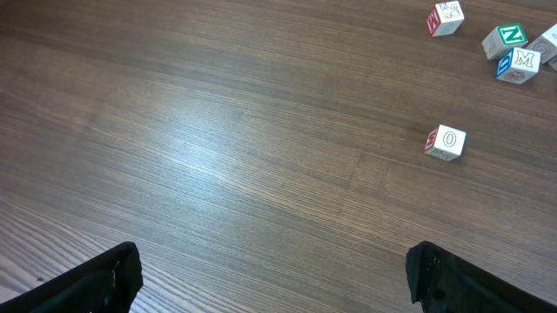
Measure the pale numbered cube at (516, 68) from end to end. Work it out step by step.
Physical span ~ 4.2 cm
Edges: (514, 83), (521, 49)
Span in pixels = sqrt((521 - 514)**2 + (83 - 49)**2) = 35 px
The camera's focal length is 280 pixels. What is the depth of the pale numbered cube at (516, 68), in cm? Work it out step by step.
Depth = focal length * physical span / span in pixels = 280 * 4.2 / 35 = 33.6 cm
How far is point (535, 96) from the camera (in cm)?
37.2
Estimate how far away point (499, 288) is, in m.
0.063
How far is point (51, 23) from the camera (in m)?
0.455
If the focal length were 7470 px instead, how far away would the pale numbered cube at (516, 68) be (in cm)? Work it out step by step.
Depth = focal length * physical span / span in pixels = 7470 * 4.2 / 35 = 896.4 cm
